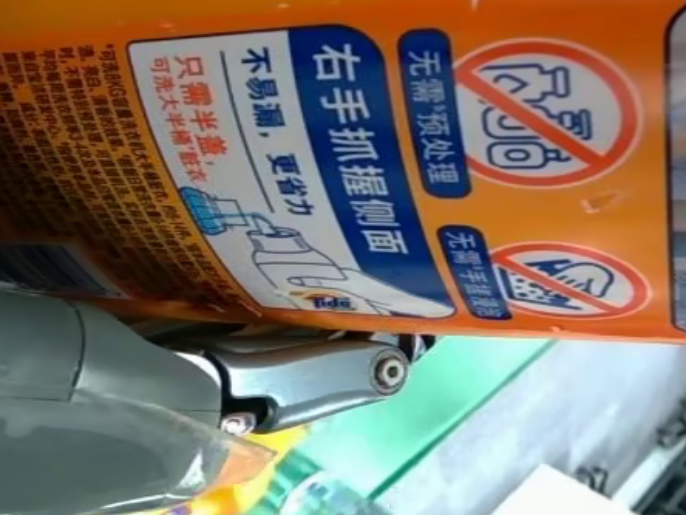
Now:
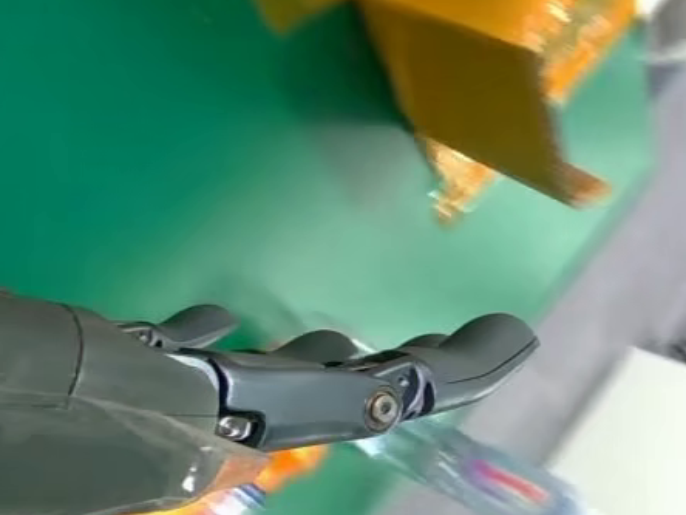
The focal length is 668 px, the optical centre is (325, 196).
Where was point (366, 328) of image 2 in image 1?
hidden
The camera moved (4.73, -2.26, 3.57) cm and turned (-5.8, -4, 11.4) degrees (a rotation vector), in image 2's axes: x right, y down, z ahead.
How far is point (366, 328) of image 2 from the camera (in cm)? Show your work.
In image 1: hidden, so can't triangulate
Depth by eye ~ 45.2 cm
